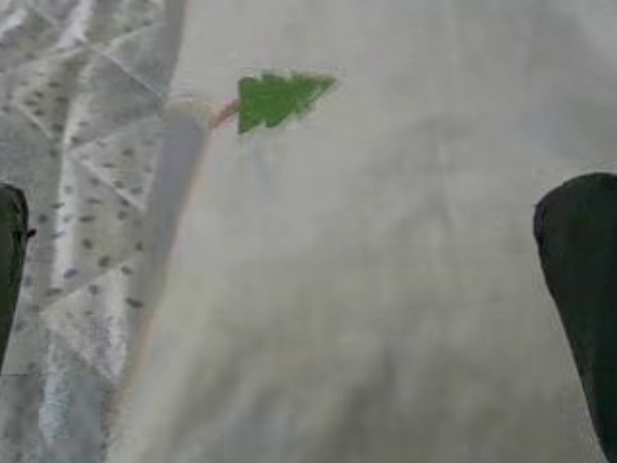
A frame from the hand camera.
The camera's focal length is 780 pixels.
Given the surface at [41, 45] and the surface at [297, 29], return the one farther from the camera.
Answer: surface at [41, 45]
I need to know: is the surface at [590, 294] nearer the camera than the surface at [357, 20] is? Reply YES or NO.
Answer: YES
how far away is the surface at [434, 139] from the camera in this shot
I need it in metres. Number only.
Answer: 0.294
How far away does the surface at [234, 155] sit from the point where this was shot in metres? Number only.
Answer: 0.314
